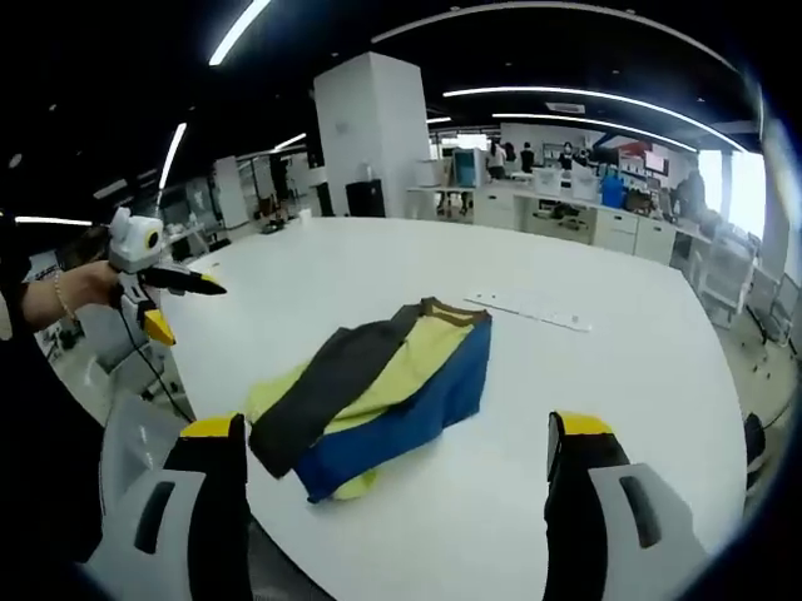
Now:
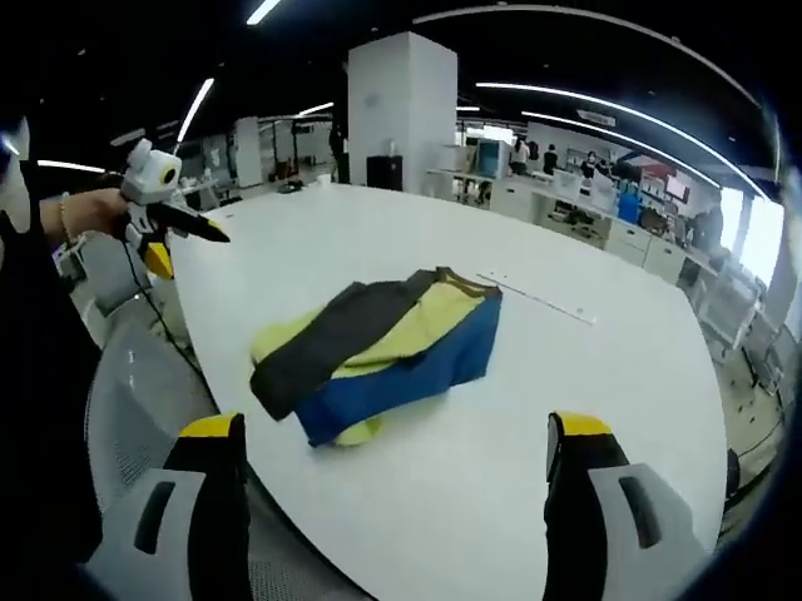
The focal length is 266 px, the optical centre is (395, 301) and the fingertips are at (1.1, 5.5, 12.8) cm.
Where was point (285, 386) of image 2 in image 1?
[281, 444]
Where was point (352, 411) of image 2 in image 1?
[348, 465]
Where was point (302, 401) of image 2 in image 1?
[299, 458]
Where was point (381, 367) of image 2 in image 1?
[372, 417]
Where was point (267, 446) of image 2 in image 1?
[270, 501]
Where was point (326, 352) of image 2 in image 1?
[317, 406]
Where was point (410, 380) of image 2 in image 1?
[403, 426]
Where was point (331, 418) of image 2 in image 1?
[328, 474]
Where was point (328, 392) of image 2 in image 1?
[323, 448]
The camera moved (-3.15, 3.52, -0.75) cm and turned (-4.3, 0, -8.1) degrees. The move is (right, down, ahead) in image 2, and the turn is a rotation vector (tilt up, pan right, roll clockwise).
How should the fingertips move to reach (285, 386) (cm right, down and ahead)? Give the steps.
Match in image 1: (281, 444)
Lens distortion: too large to triangulate
Depth by eye ≈ 32.0 cm
Right of the camera ≈ -14.6 cm
Down from the camera ≈ 11.3 cm
Offset = (right, down, depth) - fingertips = (-14.6, 11.3, 32.0) - (1.1, 5.5, 12.8) = (-15.7, 5.8, 19.2) cm
Between the fingers? no
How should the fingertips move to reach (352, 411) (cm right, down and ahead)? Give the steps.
Match in image 1: (348, 465)
Lens distortion: too large to triangulate
Depth by eye ≈ 26.2 cm
Right of the camera ≈ -4.5 cm
Down from the camera ≈ 11.6 cm
Offset = (right, down, depth) - fingertips = (-4.5, 11.6, 26.2) - (1.1, 5.5, 12.8) = (-5.6, 6.1, 13.4) cm
Between the fingers? no
